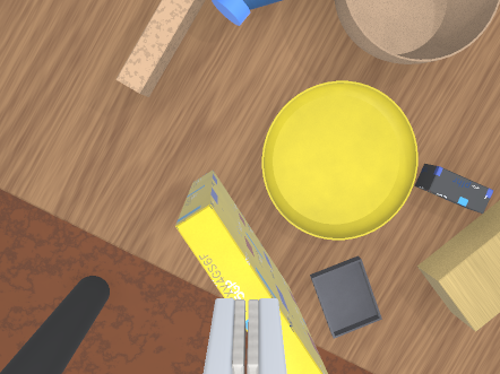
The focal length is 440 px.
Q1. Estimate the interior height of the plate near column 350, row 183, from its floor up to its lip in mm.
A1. approx. 14 mm

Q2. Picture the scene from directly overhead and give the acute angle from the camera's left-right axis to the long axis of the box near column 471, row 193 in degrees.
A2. approx. 23 deg

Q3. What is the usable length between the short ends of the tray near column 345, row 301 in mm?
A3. approx. 61 mm

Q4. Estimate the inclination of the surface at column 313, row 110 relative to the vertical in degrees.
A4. approx. 90 deg

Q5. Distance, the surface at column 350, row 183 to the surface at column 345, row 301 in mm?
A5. approx. 115 mm

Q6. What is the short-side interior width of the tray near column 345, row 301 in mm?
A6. approx. 47 mm

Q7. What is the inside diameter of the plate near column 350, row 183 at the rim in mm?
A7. approx. 140 mm

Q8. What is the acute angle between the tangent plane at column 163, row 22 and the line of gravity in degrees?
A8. approx. 90 deg

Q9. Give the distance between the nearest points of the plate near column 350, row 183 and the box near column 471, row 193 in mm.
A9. approx. 10 mm

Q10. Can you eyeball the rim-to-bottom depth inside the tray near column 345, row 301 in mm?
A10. approx. 8 mm

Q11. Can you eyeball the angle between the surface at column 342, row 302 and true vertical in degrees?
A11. approx. 90 deg

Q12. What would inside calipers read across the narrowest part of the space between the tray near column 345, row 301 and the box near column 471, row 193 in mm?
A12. approx. 86 mm

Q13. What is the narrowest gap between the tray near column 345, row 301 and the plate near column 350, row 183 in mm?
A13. approx. 25 mm

